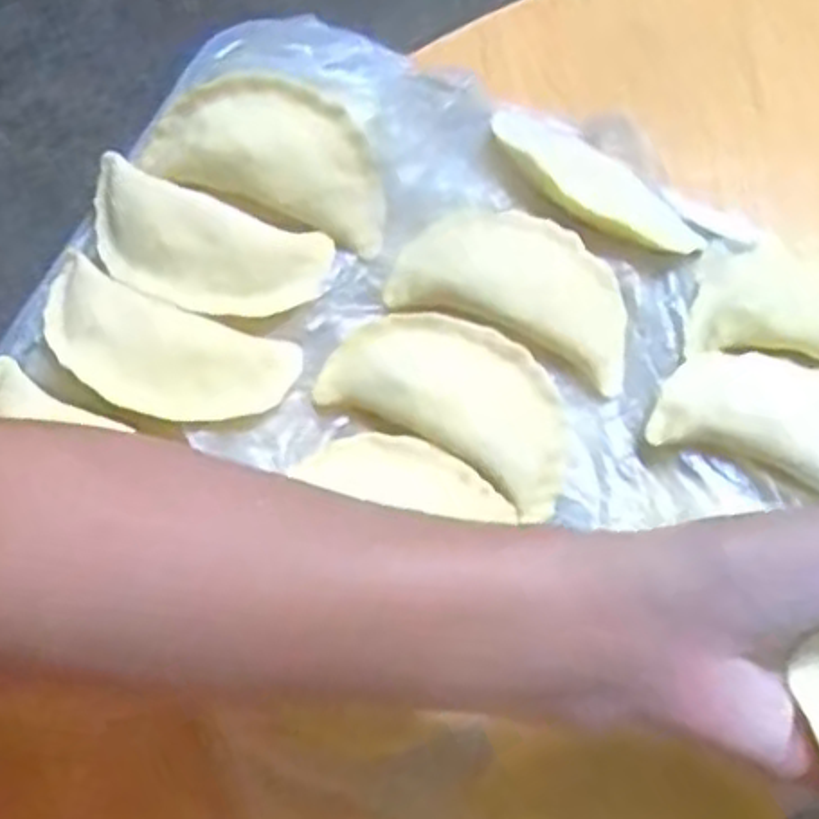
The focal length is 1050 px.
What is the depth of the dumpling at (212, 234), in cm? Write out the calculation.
Edge pixels: (93, 203), (323, 292)
Real size: about 10.4 cm
Size in pixels = sqrt((323 - 93)^2 + (292 - 203)^2) = 247 px
Depth = focal length * real size / size in pixels = 1050 * 10.4 / 247 = 44.2 cm
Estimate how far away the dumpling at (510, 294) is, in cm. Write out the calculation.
Edge pixels: (399, 253), (625, 346)
Real size: about 10.5 cm
Size in pixels = sqrt((625 - 399)^2 + (346 - 253)^2) = 244 px
Depth = focal length * real size / size in pixels = 1050 * 10.5 / 244 = 45.2 cm
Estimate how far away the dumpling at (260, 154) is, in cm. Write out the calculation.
Edge pixels: (152, 125), (386, 215)
Real size: about 10.9 cm
Size in pixels = sqrt((386 - 152)^2 + (215 - 125)^2) = 251 px
Depth = focal length * real size / size in pixels = 1050 * 10.9 / 251 = 45.6 cm
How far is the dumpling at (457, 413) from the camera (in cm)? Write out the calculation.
Edge pixels: (328, 357), (561, 488)
Real size: about 10.9 cm
Size in pixels = sqrt((561 - 328)^2 + (488 - 357)^2) = 267 px
Depth = focal length * real size / size in pixels = 1050 * 10.9 / 267 = 42.9 cm
